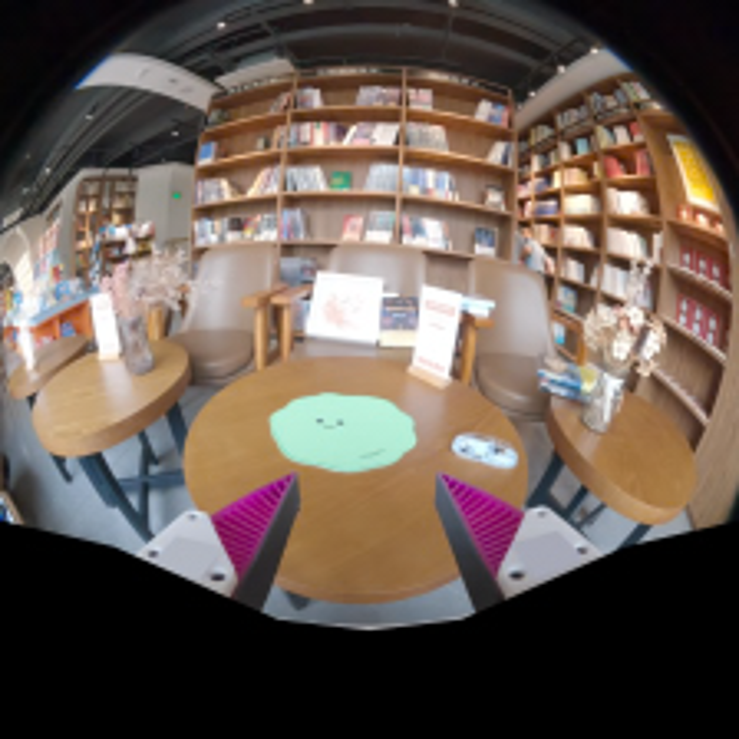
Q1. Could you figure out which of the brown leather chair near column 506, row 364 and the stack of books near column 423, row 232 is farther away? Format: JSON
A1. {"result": "stack of books"}

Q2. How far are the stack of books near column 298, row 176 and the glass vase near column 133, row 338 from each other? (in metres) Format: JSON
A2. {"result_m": 1.798}

